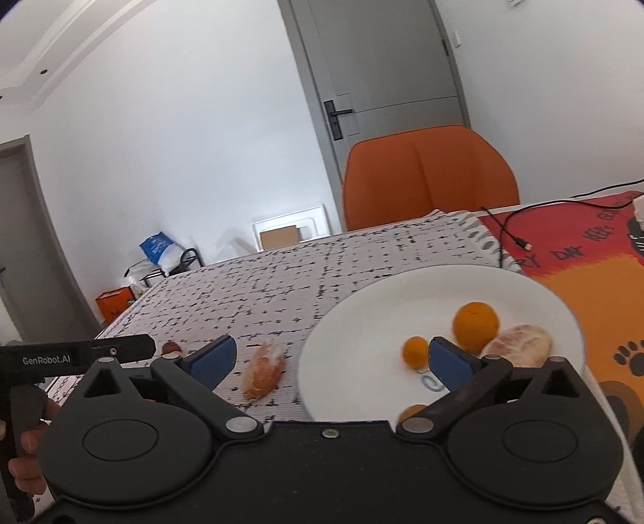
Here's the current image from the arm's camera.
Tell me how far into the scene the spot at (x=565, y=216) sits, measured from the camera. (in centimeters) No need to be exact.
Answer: About 39 cm.
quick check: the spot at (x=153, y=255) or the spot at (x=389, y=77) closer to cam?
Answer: The spot at (x=389, y=77).
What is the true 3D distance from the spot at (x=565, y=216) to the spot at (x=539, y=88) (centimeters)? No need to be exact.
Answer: approx 68 cm
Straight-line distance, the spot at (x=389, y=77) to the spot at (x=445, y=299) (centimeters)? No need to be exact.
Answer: Close to 158 cm.
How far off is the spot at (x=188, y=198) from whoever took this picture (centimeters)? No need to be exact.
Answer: 181 cm.
